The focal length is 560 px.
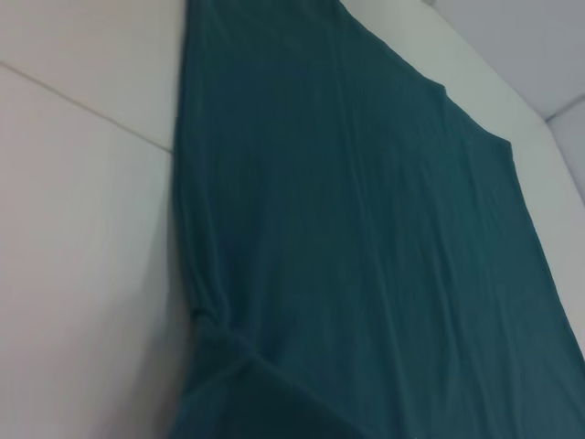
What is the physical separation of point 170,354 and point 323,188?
0.630 ft

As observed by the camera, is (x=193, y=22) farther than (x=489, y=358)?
No

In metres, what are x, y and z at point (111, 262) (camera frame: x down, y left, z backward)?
(0.018, 0.080, -0.254)

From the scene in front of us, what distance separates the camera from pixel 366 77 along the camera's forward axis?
1.833 feet

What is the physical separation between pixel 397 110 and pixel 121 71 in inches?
12.99

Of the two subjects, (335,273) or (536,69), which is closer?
(335,273)

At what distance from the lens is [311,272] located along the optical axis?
348mm

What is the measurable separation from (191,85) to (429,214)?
10.16 inches

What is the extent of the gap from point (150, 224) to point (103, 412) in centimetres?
9.5

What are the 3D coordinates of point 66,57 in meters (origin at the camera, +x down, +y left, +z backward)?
(-0.087, 0.116, -0.296)

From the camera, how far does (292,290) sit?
0.327 m

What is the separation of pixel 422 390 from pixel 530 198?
48.2cm

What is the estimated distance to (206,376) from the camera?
25.4cm

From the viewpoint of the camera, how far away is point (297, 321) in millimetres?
317

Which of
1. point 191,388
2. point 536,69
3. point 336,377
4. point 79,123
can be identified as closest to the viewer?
point 191,388

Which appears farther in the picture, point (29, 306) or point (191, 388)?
point (191, 388)

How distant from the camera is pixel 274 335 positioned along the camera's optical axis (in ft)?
0.977

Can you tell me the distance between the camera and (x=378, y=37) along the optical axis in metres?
0.630

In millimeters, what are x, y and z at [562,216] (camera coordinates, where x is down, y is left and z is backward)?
(-10, -410, -837)

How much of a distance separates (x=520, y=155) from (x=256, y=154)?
0.594 meters

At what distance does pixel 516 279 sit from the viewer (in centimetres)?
58.2

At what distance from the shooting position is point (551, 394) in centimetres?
50.5

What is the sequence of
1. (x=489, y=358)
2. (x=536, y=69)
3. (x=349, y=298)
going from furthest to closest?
1. (x=536, y=69)
2. (x=489, y=358)
3. (x=349, y=298)
